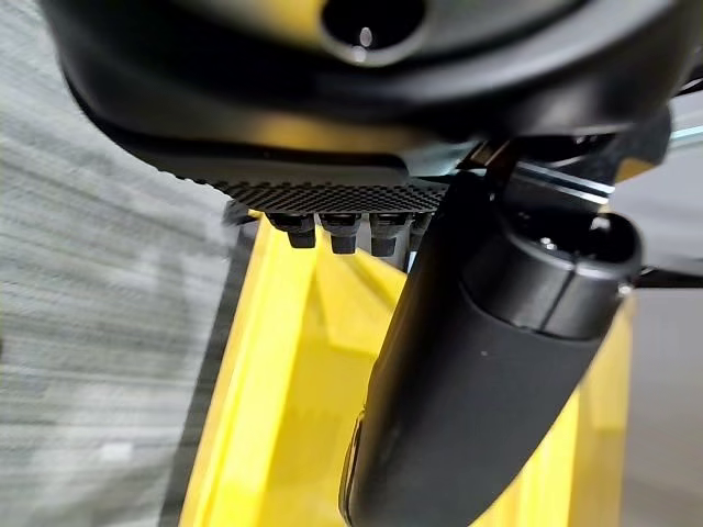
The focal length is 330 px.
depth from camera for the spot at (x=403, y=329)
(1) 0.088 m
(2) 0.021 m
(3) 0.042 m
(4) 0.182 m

1

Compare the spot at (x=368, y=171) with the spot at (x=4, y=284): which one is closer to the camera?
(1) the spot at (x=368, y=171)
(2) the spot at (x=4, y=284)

1

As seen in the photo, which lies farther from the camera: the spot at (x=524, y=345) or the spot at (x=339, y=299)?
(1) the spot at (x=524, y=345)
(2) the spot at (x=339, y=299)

2

